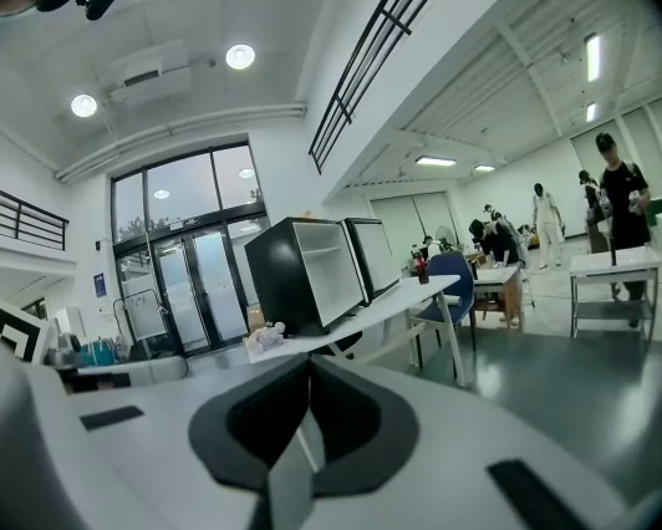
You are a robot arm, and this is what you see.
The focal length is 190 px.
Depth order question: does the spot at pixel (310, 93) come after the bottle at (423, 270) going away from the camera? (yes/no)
yes

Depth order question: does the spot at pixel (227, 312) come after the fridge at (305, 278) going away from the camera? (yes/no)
yes

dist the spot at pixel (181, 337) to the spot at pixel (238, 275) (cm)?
173.8 centimetres

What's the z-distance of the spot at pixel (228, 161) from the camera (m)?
3.488 metres

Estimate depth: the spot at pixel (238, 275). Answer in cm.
336.9 centimetres

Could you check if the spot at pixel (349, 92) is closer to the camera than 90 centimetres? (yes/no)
no

